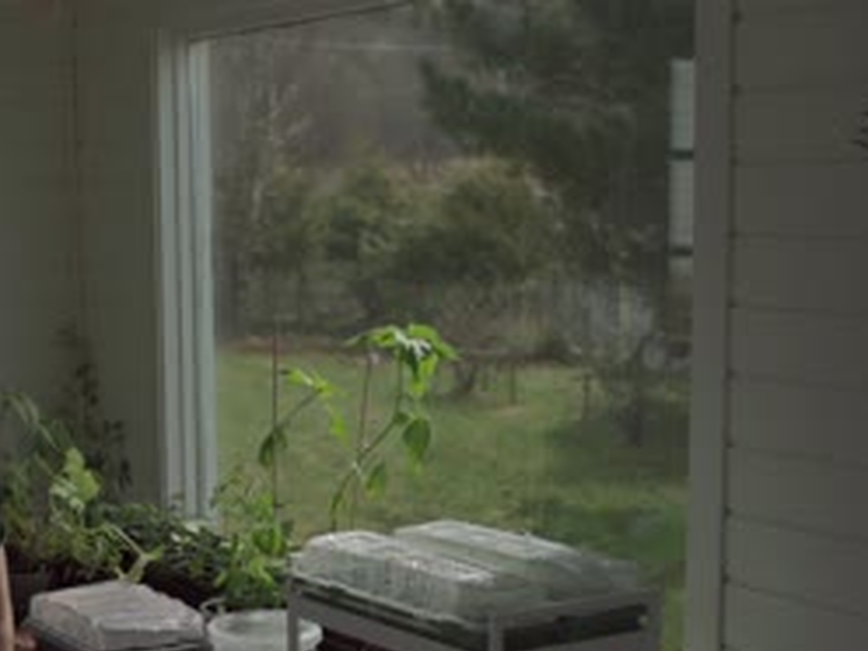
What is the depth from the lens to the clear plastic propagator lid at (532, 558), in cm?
292.8
